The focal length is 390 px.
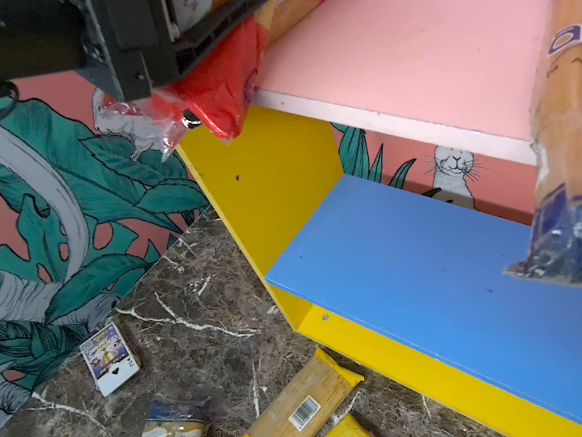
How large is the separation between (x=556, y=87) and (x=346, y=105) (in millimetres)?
113

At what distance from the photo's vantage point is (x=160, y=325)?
0.719 meters

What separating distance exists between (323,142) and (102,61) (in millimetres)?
378

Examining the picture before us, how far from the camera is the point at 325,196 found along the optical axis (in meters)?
0.583

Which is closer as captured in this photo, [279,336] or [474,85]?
[474,85]

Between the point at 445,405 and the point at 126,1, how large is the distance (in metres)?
0.494

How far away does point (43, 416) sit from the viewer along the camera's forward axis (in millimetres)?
673

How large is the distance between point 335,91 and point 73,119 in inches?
23.90

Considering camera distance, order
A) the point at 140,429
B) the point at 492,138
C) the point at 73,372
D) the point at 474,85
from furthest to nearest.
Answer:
the point at 73,372
the point at 140,429
the point at 474,85
the point at 492,138

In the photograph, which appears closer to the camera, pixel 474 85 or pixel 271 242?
pixel 474 85

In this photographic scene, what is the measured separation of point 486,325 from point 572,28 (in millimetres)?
298

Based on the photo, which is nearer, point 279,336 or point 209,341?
point 279,336

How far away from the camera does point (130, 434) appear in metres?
0.602

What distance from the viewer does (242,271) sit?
0.742 m

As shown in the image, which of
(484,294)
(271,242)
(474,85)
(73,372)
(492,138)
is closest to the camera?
(492,138)

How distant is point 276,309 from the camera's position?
0.661m

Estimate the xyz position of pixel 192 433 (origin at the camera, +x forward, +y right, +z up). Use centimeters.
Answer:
(51.7, -12.0, -25.7)

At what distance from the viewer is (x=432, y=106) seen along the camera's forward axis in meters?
0.203

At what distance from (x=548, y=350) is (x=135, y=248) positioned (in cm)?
75.9

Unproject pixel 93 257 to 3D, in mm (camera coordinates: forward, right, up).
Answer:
(797, -335, -72)

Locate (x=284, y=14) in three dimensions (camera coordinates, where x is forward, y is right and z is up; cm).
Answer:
(30.7, 0.0, 13.7)

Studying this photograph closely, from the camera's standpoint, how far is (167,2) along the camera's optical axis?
20.3 centimetres

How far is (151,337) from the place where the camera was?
707 millimetres
